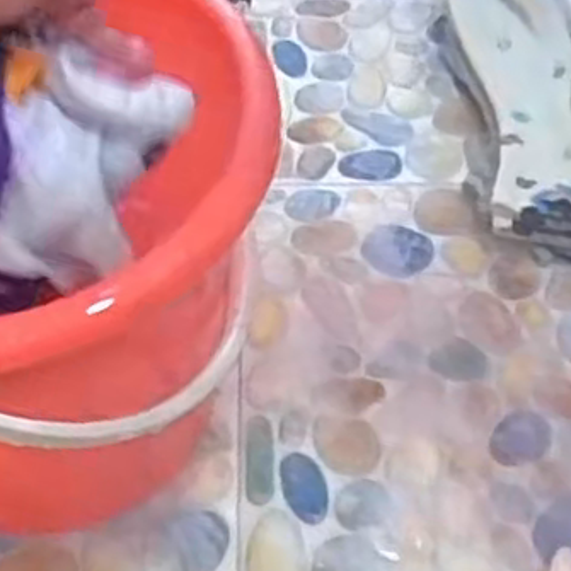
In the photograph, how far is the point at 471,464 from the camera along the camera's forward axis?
524 millimetres

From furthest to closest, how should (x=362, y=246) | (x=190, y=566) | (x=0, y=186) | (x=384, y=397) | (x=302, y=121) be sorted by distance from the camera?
(x=302, y=121)
(x=362, y=246)
(x=384, y=397)
(x=190, y=566)
(x=0, y=186)

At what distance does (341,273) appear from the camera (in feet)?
1.933

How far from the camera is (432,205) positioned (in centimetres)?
62.5

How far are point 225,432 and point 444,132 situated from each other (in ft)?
0.798

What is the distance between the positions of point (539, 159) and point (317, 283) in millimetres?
141

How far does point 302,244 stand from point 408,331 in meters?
0.077

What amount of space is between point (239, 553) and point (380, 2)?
15.96 inches

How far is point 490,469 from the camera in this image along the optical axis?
20.54 inches

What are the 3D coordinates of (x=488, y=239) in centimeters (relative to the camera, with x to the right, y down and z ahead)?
(11.0, -2.6, 61.1)

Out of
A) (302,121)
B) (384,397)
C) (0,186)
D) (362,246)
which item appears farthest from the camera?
(302,121)

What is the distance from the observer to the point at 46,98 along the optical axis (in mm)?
323

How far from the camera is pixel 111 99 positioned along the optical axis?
0.323 meters

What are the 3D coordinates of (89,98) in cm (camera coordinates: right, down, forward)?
(-5.9, -5.6, 32.2)

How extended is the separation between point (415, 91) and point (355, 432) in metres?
0.245

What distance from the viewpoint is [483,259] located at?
603 mm

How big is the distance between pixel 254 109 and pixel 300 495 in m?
0.199

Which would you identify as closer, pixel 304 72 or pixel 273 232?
pixel 273 232

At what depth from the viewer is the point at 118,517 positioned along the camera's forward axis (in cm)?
49.6

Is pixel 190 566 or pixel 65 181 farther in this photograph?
pixel 190 566

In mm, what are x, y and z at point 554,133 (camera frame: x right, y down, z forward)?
(148, -84, 619)

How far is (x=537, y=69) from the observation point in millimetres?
646
